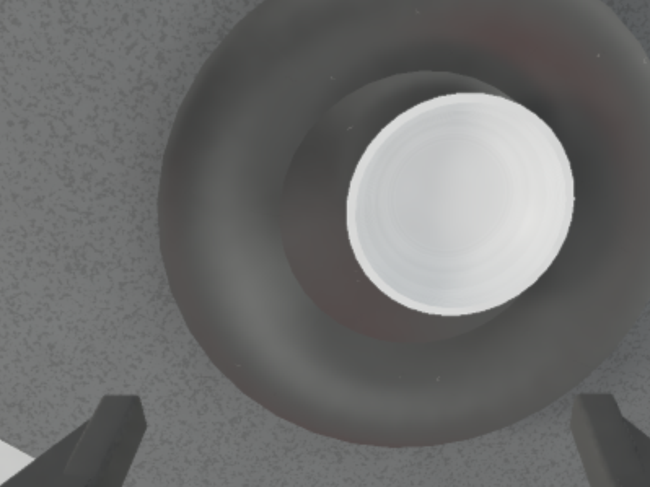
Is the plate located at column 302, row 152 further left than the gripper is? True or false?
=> True
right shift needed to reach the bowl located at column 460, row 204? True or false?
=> True
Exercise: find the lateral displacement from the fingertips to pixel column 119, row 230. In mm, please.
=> 93 millimeters to the left
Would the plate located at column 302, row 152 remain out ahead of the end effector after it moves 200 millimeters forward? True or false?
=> False
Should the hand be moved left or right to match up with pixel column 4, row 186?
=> Left
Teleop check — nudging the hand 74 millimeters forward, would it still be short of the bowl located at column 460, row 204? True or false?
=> True
